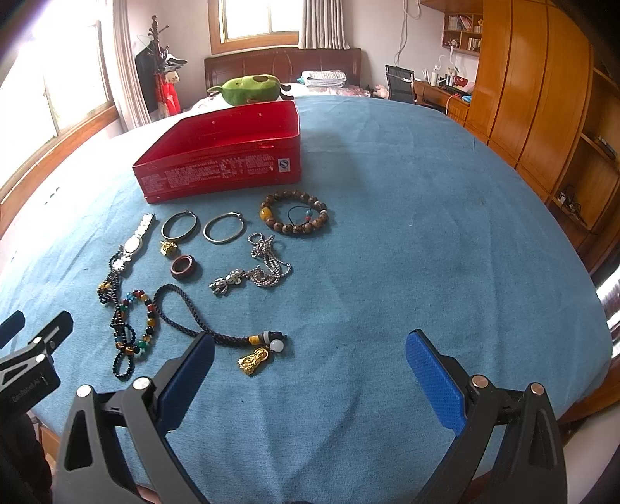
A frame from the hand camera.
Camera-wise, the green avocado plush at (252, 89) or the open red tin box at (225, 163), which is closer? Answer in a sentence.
The open red tin box is closer to the camera.
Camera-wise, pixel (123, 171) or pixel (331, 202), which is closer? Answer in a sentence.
Pixel (331, 202) is closer to the camera.
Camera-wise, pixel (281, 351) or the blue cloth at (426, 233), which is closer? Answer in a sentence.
Pixel (281, 351) is closer to the camera.
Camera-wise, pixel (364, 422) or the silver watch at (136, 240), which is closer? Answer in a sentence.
Pixel (364, 422) is closer to the camera.
